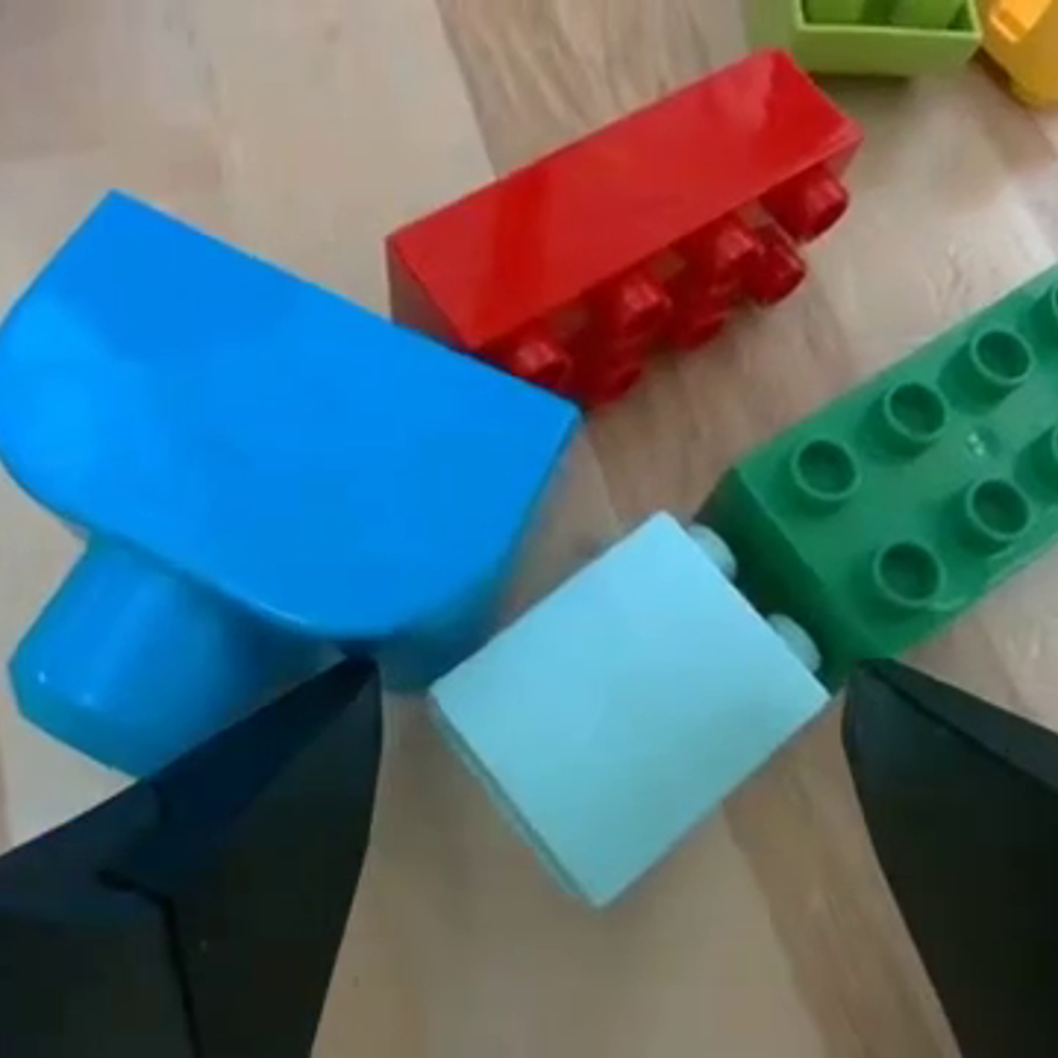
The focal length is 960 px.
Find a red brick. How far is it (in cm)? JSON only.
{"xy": [624, 218], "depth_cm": 11.9}
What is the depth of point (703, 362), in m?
0.149
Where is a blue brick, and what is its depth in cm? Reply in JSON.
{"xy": [257, 486], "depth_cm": 10.0}
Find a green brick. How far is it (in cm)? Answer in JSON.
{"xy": [962, 454], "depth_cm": 12.5}
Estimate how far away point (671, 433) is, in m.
0.144
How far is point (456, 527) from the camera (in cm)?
10.1
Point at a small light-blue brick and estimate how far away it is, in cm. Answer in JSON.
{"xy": [624, 721], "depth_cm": 11.1}
